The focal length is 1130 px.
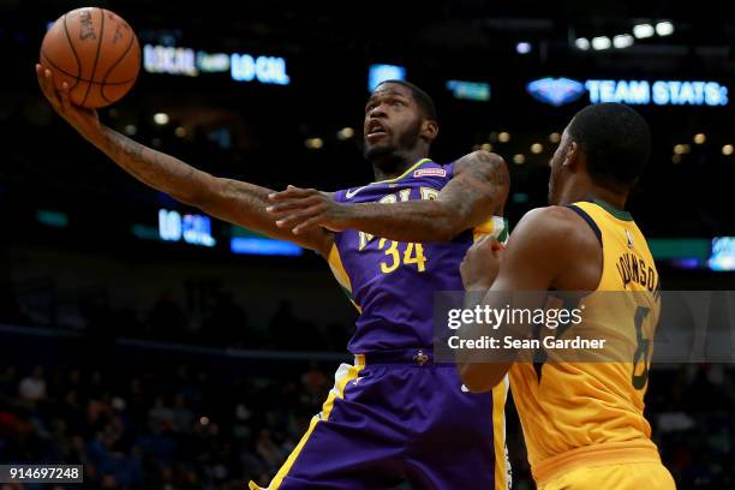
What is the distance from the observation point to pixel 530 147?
73.8 ft

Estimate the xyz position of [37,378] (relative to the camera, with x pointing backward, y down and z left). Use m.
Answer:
(-14.83, 1.75, 4.31)

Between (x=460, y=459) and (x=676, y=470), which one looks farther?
(x=676, y=470)

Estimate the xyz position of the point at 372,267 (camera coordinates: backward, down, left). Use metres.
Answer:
(-4.80, 0.09, -0.02)

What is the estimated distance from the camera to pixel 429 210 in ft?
14.5

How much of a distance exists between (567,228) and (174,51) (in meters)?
15.6

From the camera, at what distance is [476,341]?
11.0 feet

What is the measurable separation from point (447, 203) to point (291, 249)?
17.6m

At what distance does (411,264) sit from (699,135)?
1889cm

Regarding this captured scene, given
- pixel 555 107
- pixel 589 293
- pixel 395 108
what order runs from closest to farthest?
pixel 589 293, pixel 395 108, pixel 555 107

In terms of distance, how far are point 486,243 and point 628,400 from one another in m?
0.65

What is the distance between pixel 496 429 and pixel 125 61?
2.17m

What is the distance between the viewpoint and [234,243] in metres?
21.3

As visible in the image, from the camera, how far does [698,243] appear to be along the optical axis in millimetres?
22234

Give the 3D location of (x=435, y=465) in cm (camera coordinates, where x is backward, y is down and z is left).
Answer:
(-440, 85, -26)

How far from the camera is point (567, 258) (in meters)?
3.35

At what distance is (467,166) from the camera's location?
488 cm

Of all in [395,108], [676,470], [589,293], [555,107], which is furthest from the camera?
[555,107]

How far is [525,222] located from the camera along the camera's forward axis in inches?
132

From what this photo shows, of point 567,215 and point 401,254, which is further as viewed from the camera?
point 401,254

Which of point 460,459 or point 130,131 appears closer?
point 460,459

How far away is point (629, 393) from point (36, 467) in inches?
313

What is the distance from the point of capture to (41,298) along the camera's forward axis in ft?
61.5
